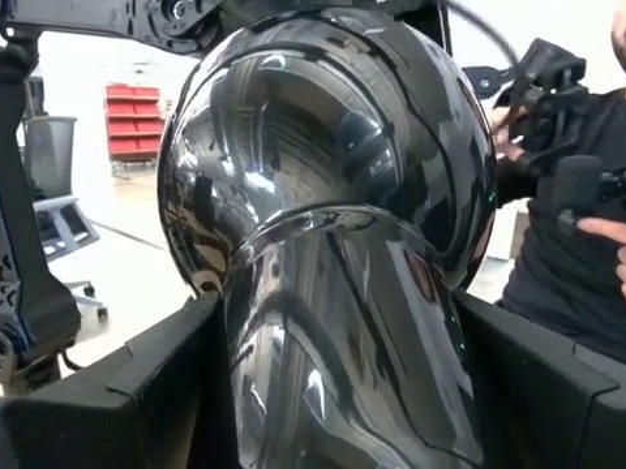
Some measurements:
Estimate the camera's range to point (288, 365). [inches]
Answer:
2.8 inches
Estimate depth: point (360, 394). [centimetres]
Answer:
6.8 centimetres
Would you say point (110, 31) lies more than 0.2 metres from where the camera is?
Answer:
Yes
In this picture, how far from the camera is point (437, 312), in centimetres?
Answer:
8.1 centimetres
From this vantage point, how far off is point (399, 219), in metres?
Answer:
0.096 metres
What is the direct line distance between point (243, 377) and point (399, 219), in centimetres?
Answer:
4.8 centimetres
